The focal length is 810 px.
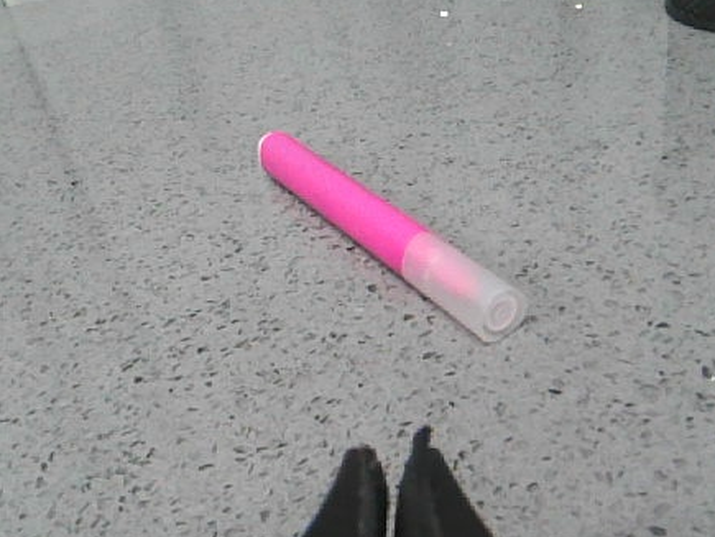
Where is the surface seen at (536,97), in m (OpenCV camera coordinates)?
(0.068, -0.065, 0.308)

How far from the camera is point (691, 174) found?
24.5 centimetres

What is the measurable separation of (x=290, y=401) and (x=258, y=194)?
0.358 ft

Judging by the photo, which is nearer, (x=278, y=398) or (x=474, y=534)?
(x=474, y=534)

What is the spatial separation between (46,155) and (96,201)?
0.199ft

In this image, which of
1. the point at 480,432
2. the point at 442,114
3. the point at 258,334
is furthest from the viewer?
the point at 442,114

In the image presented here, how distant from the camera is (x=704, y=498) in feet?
0.502

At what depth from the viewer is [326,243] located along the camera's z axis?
0.830ft

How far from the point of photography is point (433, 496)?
9.5cm

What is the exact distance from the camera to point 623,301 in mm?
203

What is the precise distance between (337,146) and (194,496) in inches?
6.41

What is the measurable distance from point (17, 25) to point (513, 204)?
0.411 m

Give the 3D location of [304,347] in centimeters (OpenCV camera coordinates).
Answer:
(-1.4, 2.1, 21.3)

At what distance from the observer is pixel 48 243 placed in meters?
0.287

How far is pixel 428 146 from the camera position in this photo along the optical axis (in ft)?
0.961

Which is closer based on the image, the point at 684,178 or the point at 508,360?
the point at 508,360

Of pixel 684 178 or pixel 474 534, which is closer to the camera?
pixel 474 534

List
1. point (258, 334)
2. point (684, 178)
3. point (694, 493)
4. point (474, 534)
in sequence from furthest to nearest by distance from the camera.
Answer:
point (684, 178) > point (258, 334) > point (694, 493) > point (474, 534)

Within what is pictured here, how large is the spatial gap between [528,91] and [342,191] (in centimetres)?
10.8

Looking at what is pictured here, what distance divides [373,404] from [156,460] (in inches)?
2.04

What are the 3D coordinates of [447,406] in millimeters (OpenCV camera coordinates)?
(21, 32, 185)

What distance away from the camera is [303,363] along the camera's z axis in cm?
20.8

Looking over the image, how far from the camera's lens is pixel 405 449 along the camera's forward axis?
6.98 inches
